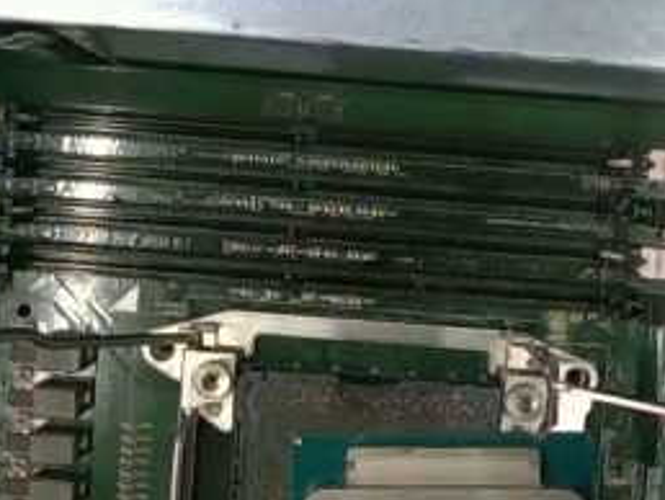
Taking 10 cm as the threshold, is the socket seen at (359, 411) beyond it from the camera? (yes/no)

yes

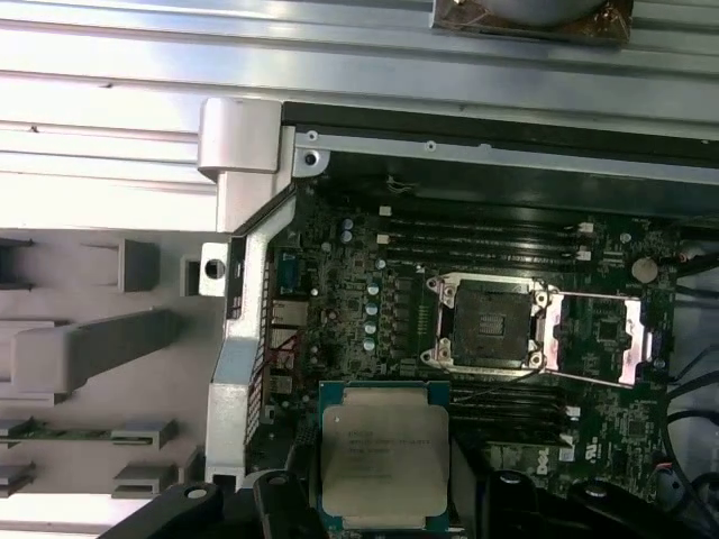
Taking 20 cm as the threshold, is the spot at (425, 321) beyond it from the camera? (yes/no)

yes

